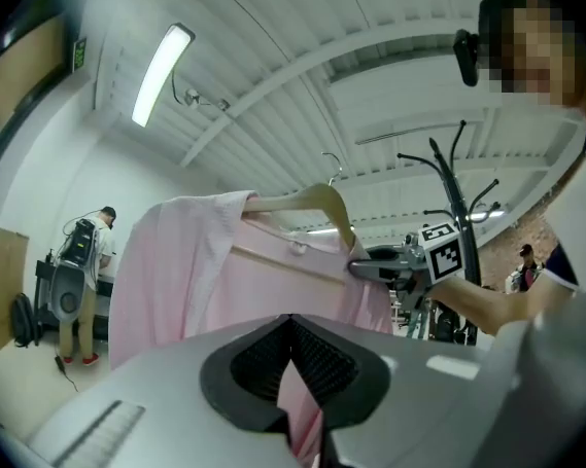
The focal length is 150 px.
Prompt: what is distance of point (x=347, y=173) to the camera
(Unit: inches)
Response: 88.5 inches

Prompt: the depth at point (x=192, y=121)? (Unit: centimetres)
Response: 152.0 centimetres

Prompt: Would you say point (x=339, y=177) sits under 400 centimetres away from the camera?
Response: yes

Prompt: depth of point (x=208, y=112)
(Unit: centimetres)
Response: 142.6 centimetres

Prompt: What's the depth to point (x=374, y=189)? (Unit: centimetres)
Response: 251.2 centimetres

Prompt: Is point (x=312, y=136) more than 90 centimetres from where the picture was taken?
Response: yes

